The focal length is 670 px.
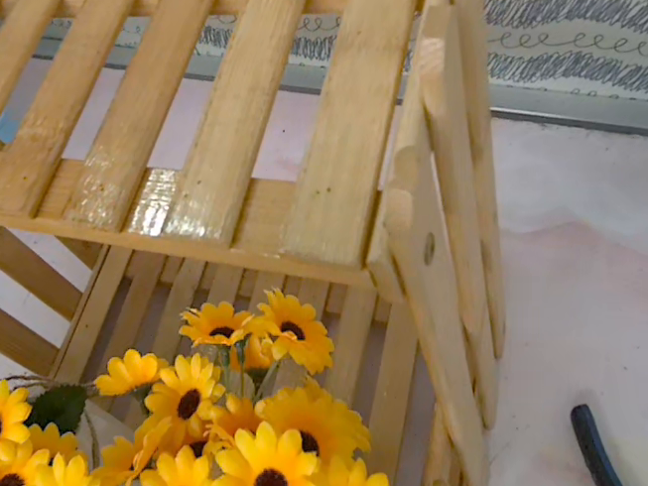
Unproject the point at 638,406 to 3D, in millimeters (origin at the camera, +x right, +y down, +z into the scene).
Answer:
(165, 78, 390)

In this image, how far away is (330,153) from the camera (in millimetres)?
160

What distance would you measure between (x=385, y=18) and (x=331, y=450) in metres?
0.14

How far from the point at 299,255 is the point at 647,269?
1.083 ft

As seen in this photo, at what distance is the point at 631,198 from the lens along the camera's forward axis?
44.0 centimetres

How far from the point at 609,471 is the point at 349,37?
28.2 centimetres

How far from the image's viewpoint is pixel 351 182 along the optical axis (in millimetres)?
155

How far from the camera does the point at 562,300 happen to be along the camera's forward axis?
1.388 ft

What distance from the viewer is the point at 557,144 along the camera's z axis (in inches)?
18.41

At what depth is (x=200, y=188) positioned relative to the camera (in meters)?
0.17

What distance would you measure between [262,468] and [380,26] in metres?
0.14

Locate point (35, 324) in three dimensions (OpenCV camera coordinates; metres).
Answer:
(-0.225, 0.057, 0.502)

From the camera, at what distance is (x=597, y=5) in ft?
1.39

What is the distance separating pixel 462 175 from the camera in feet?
0.64

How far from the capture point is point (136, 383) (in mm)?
294

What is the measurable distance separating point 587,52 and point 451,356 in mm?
325

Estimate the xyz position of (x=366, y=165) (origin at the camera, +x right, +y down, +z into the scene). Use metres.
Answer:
(0.009, -0.018, 0.156)
